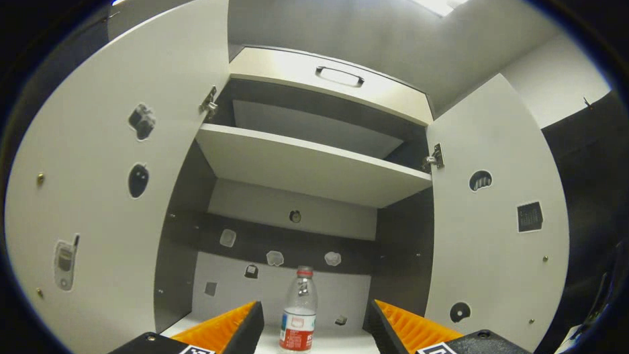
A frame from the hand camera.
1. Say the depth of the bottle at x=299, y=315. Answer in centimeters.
roughly 28.9 cm
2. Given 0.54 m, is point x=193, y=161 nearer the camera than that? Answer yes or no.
yes
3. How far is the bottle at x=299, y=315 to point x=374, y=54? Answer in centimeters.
roughly 161.3 cm
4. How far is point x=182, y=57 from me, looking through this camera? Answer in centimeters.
roughly 19.2 cm
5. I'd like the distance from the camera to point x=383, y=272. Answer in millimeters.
roughly 486 mm
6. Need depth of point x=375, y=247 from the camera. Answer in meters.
roughly 0.571 m
